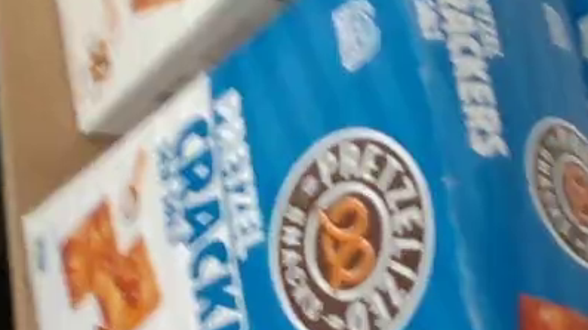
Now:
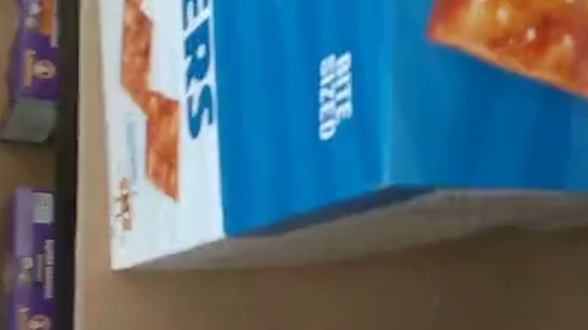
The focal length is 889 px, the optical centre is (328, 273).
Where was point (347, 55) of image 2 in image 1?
out of view
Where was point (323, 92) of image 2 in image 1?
out of view
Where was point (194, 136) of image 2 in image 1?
out of view
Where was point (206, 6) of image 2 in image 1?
out of view
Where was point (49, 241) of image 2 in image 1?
out of view
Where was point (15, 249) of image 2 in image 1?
out of view
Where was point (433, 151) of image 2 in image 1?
out of view
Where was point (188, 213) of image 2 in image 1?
out of view
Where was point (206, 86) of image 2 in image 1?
out of view
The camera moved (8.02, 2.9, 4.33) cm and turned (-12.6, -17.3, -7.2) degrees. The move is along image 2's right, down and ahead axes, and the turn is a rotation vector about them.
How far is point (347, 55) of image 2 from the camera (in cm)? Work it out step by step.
In image 1: out of view, so can't triangulate
Depth ≈ 14.0 cm
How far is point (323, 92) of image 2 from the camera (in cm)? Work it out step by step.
In image 1: out of view, so can't triangulate
Depth ≈ 14.8 cm
